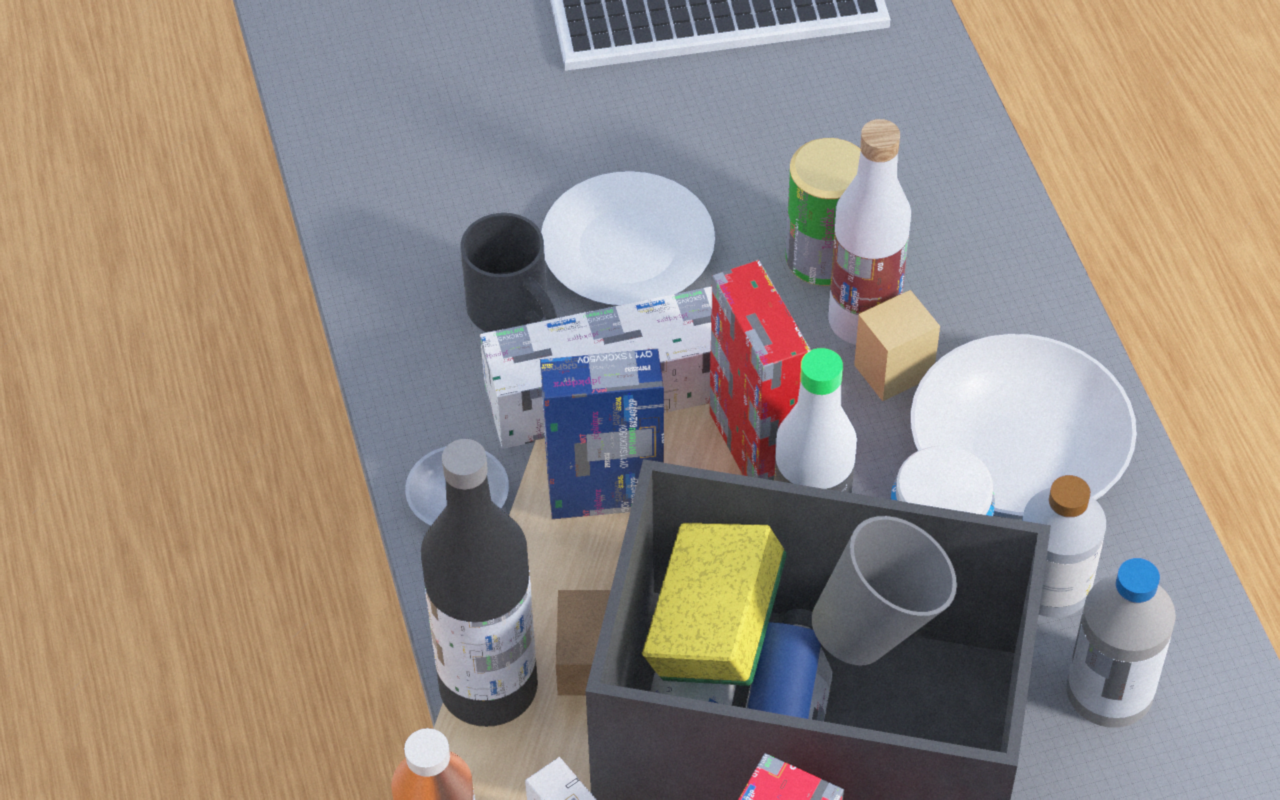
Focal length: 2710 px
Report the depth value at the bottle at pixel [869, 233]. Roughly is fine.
7ft.
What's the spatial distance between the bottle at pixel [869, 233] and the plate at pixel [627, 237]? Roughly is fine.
1ft.
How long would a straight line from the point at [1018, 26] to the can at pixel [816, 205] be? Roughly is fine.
4ft.
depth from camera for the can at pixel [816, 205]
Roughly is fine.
7ft.
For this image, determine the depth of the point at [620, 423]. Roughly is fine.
7ft.
